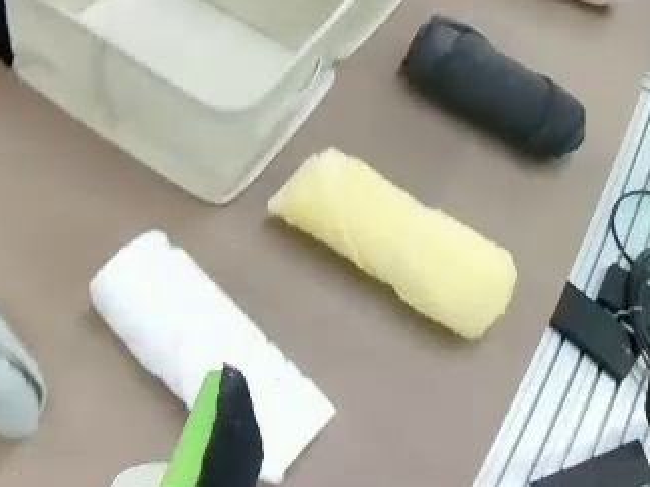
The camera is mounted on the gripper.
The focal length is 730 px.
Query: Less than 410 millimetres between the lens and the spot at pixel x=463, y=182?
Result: no
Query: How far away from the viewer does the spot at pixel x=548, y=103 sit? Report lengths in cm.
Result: 72.2 centimetres
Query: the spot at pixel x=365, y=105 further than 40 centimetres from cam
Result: yes
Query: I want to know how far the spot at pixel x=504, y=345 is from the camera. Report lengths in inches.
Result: 26.3 inches
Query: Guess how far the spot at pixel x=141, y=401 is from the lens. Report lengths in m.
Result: 0.580 metres
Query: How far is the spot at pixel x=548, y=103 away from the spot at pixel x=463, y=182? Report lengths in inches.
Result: 4.8 inches
